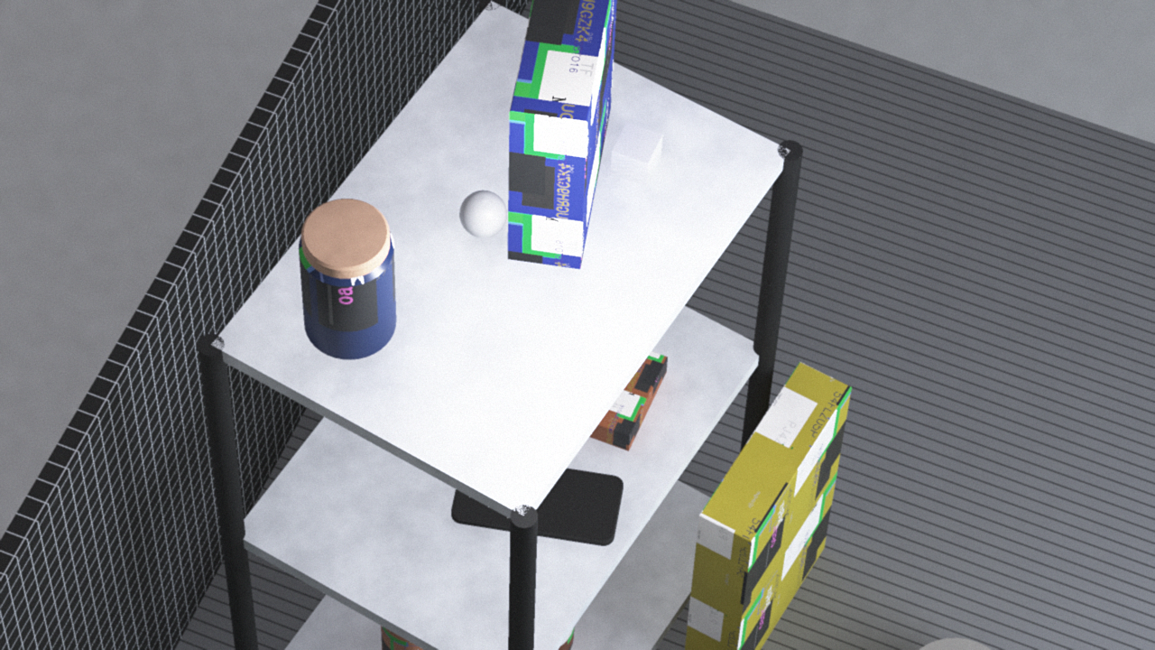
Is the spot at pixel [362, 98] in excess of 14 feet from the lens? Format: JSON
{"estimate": false}
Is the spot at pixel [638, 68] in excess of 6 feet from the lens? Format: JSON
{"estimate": true}
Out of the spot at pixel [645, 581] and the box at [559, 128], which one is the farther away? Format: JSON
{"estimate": "spot at pixel [645, 581]"}
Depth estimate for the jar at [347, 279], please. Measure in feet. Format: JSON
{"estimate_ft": 8.9}
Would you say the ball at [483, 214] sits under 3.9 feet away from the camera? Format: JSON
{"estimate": false}
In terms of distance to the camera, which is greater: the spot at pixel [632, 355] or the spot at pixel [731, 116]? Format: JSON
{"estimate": "spot at pixel [731, 116]"}
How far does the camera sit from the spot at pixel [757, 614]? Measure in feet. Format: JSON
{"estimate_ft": 10.7}
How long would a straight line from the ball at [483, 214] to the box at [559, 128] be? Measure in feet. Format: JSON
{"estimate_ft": 0.6}
